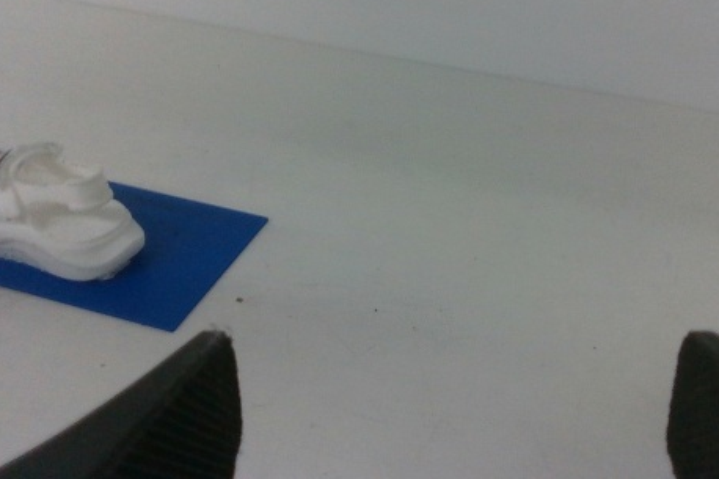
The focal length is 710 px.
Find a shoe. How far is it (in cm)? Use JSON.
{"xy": [24, 212], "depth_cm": 34.0}
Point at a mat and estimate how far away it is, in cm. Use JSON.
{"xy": [192, 253], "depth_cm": 37.7}
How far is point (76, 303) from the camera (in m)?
0.337
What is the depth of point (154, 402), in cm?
8.9
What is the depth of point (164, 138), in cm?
48.3
